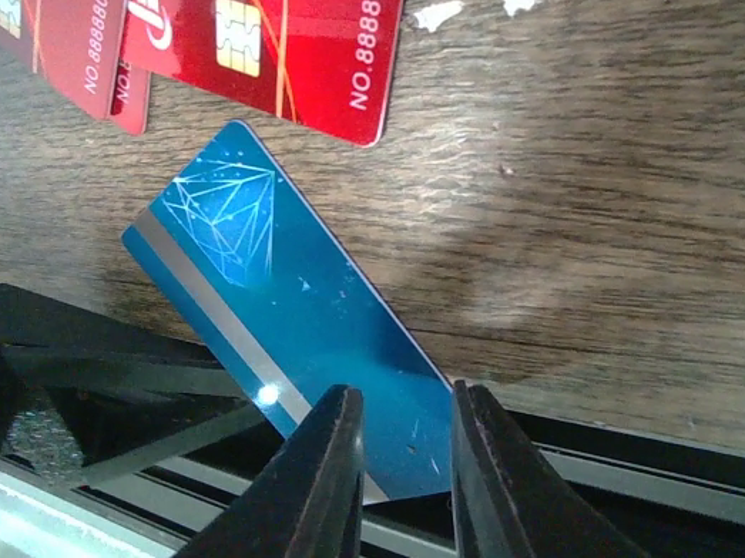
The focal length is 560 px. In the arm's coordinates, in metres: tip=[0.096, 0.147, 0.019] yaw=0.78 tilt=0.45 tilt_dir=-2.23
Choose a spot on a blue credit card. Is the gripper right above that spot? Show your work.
Blue credit card: at (231, 241)
Spot straight below the gripper: (432, 374)
Gap right in the picture ≈ -0.044 m
Gap up in the picture ≈ 0.018 m
Picture right, in the arm's axes = (cos(yaw), sin(yaw)) = (cos(0.78), sin(0.78)) = (0.711, 0.703)
Picture up, in the arm's axes = (-sin(yaw), cos(yaw)) = (-0.703, 0.711)
Move = gap right × picture right + gap up × picture up = -0.044 × (0.711, 0.703) + 0.018 × (-0.703, 0.711) = (-0.044, -0.018) m
Goal = tip + move = (0.096, 0.147) + (-0.044, -0.018) = (0.052, 0.129) m
Length of the move = √((-0.044)² + (-0.018)²) = 0.048 m
Lined up (within 0.02 m)? 0.048 ≥ 0.02, so no
